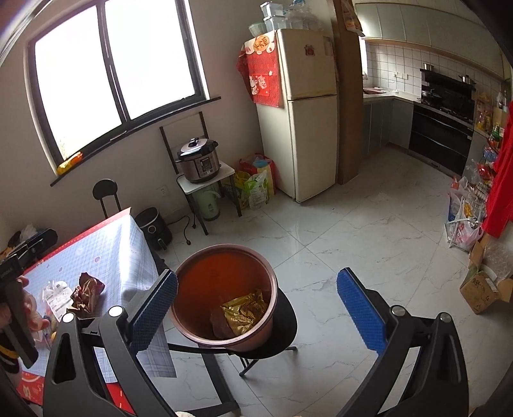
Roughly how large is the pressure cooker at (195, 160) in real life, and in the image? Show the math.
Physical size ≈ 29.7 cm
Endpoints: (175, 162), (218, 158)
Apparent size = √((218 - 175)² + (162 - 158)²) = 43 px
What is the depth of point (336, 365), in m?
0.707
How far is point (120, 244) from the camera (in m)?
0.511
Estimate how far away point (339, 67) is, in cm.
111.4
